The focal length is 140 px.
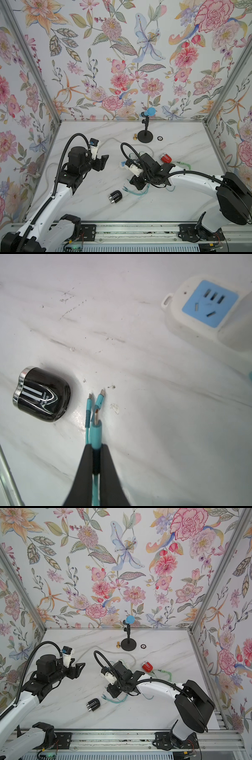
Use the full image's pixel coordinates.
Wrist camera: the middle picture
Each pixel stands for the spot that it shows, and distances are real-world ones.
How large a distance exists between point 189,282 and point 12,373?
253 millimetres

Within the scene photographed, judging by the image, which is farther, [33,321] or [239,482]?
[33,321]

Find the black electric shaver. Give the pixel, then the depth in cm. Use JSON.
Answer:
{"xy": [42, 397], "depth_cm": 14.8}

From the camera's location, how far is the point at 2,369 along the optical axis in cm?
18.8

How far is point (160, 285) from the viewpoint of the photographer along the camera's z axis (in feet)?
0.586

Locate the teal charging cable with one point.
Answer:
(96,432)

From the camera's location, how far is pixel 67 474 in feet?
0.563

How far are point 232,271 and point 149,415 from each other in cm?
16.8

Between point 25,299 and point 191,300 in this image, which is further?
point 25,299

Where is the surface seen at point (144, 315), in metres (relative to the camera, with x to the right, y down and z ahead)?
(0.020, -0.073, 0.177)

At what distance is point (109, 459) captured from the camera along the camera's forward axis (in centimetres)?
8.0

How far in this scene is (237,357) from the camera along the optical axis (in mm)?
145

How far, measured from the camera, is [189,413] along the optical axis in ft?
0.550

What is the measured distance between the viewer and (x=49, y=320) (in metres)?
0.187

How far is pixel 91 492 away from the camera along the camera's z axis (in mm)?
60

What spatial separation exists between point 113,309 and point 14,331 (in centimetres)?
16.0

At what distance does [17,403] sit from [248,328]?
0.230m

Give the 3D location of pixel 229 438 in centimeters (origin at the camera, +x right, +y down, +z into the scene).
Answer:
(9.7, 5.3, 16.4)

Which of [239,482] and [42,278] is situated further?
[42,278]
